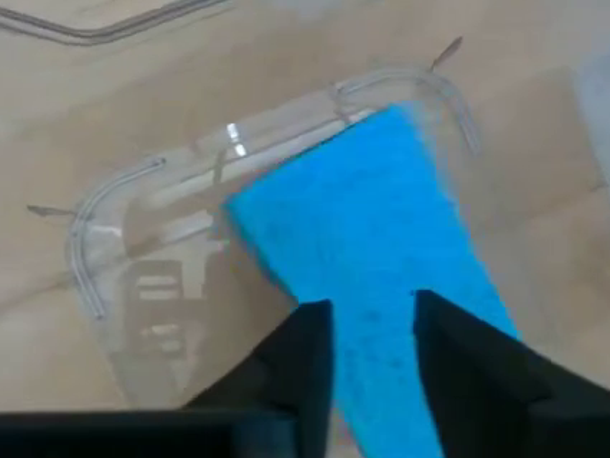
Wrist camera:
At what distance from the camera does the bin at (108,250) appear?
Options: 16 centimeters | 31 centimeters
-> 16 centimeters
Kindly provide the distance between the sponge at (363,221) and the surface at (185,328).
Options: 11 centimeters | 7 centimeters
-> 7 centimeters
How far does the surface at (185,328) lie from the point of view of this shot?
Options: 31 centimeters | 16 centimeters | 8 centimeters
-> 16 centimeters
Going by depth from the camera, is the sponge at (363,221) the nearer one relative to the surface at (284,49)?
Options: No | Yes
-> Yes
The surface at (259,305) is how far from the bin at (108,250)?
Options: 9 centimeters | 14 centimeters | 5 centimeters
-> 5 centimeters
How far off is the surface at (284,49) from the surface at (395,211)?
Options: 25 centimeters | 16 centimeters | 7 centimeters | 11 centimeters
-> 7 centimeters
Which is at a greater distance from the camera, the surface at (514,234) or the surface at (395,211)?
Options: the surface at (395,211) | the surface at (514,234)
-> the surface at (514,234)
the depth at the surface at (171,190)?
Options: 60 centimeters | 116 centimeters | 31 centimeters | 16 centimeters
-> 16 centimeters
